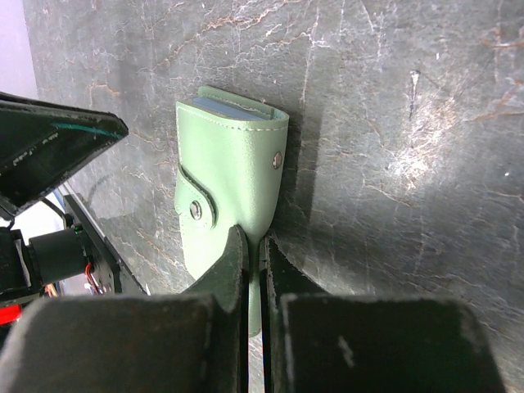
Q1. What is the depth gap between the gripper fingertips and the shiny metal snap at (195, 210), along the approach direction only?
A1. I'd say 1.8 centimeters.

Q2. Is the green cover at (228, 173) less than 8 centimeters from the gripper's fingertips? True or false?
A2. True.

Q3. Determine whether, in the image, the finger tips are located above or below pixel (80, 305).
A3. In the image, the finger tips are above pixel (80, 305).

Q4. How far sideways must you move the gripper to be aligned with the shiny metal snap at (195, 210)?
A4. From here, 3.1 centimeters to the left.

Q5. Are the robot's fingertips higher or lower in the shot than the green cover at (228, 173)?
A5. The robot's fingertips are lower in the shot.

